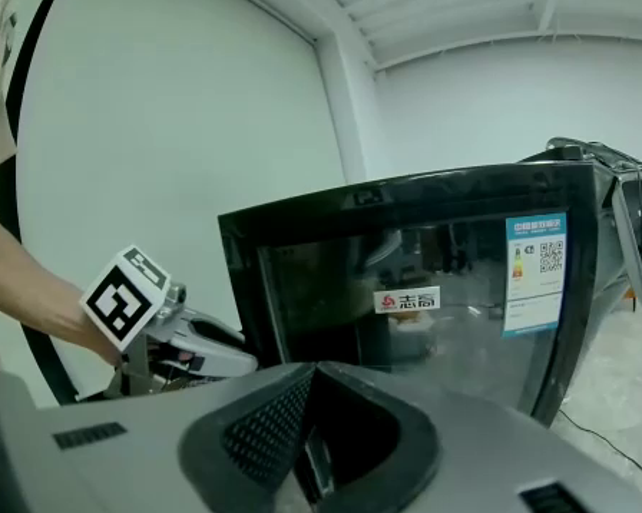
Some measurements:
<question>What's the camera depth reading for point (252, 192)? Use mm.</question>
<answer>943mm</answer>
<question>In this picture, how far from the camera is point (518, 298)? Use mm.</question>
<answer>155mm</answer>
<question>What is the true 3D distance from point (518, 298) to point (245, 189)? Use mm.</question>
<answer>974mm</answer>
<question>Could you tell me how far apart point (330, 96) and point (371, 92) really are? Use mm.</question>
<answer>751mm</answer>
<question>Estimate depth: point (245, 189). Use mm.</question>
<answer>912mm</answer>
<question>Report the depth difference of point (330, 96) with respect to point (168, 242). Use mm.</question>
<answer>805mm</answer>
<question>Can you tell how far point (371, 92) is from the camera? Use mm.</question>
<answer>1880mm</answer>
<question>Next, the distance between point (168, 242) and point (437, 146). Use mm.</question>
<answer>2508mm</answer>
